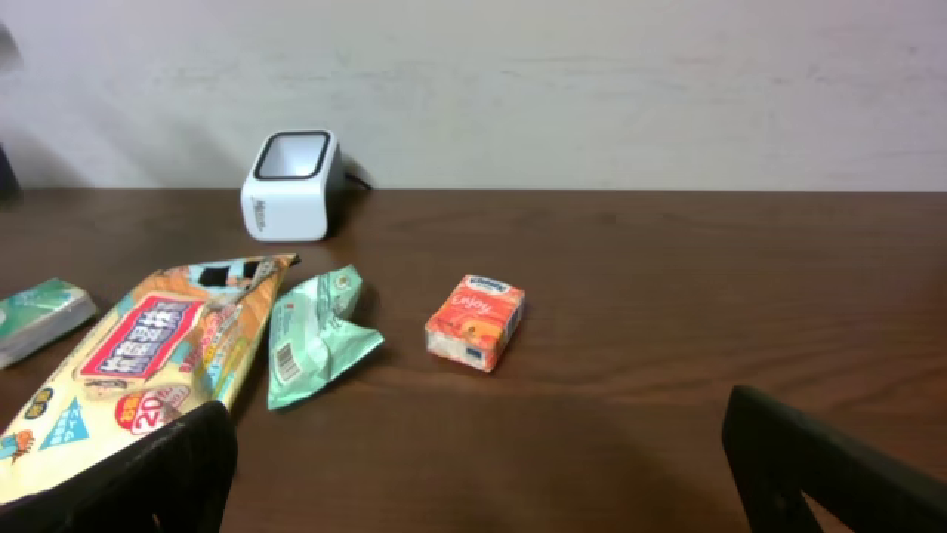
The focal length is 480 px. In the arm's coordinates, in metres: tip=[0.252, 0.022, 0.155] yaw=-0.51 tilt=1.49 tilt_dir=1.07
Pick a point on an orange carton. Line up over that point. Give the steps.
Orange carton: at (471, 326)
Going straight down, the gripper lands: below the image
Offset right in the image ≈ -0.005 m
Offset up in the image ≈ 0.201 m
Image right, in the arm's axes = (cos(yaw), sin(yaw)) = (cos(-0.51), sin(-0.51)) = (0.873, -0.488)
Image up, in the arm's axes = (-sin(yaw), cos(yaw)) = (0.488, 0.873)
Move = offset right × image right + offset up × image up = -0.005 × (0.873, -0.488) + 0.201 × (0.488, 0.873) = (0.094, 0.178) m
Goal = tip + move = (0.252, 0.022) + (0.094, 0.178) = (0.346, 0.200) m
Length of the move = √(0.094² + 0.178²) = 0.201 m
Lined up before moving (within 0.02 m)? 0.201 ≥ 0.02, so no
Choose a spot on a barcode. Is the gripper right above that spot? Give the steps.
Barcode: at (287, 369)
Going straight down, the gripper lands: below the image
Offset right in the image ≈ -0.123 m
Offset up in the image ≈ 0.169 m
Image right, in the arm's axes = (cos(yaw), sin(yaw)) = (cos(-0.51), sin(-0.51)) = (0.873, -0.488)
Image up, in the arm's axes = (-sin(yaw), cos(yaw)) = (0.488, 0.873)
Move = offset right × image right + offset up × image up = -0.123 × (0.873, -0.488) + 0.169 × (0.488, 0.873) = (-0.025, 0.208) m
Goal = tip + move = (0.252, 0.022) + (-0.025, 0.208) = (0.227, 0.230) m
Length of the move = √((-0.025)² + 0.208²) = 0.209 m
Lined up (within 0.02 m)? 0.209 ≥ 0.02, so no
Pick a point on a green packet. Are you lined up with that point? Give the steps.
Green packet: at (320, 342)
Going straight down, the gripper lands: below the image
Offset right in the image ≈ -0.102 m
Offset up in the image ≈ 0.179 m
Image right, in the arm's axes = (cos(yaw), sin(yaw)) = (cos(-0.51), sin(-0.51)) = (0.873, -0.488)
Image up, in the arm's axes = (-sin(yaw), cos(yaw)) = (0.488, 0.873)
Move = offset right × image right + offset up × image up = -0.102 × (0.873, -0.488) + 0.179 × (0.488, 0.873) = (-0.002, 0.206) m
Goal = tip + move = (0.252, 0.022) + (-0.002, 0.206) = (0.250, 0.228) m
Length of the move = √((-0.002)² + 0.206²) = 0.206 m
Lined up (within 0.02 m)? 0.206 ≥ 0.02, so no
